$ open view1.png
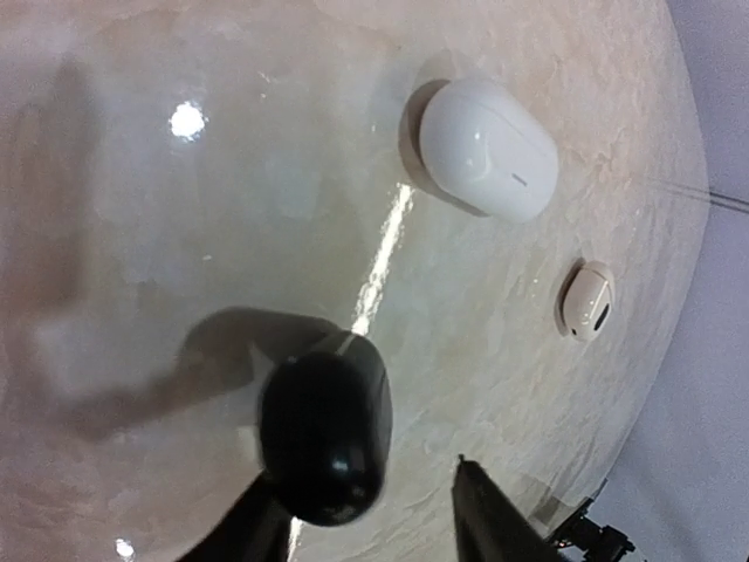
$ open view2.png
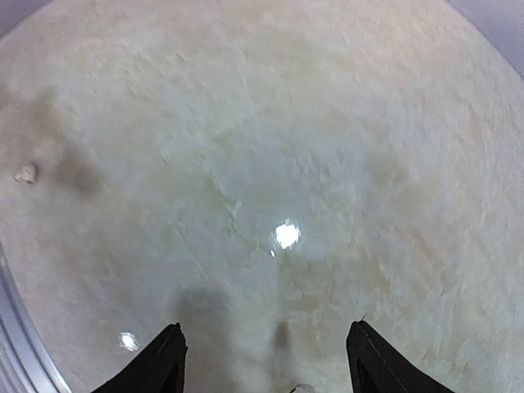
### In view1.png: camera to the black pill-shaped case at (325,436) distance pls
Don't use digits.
Six centimetres.

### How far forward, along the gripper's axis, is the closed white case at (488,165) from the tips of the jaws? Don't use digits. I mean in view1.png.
Six centimetres.

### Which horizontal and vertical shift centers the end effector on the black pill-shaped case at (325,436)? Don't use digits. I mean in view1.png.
One centimetre to the left; four centimetres up.

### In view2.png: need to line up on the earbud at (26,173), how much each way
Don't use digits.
Twenty-four centimetres to the left; two centimetres up.

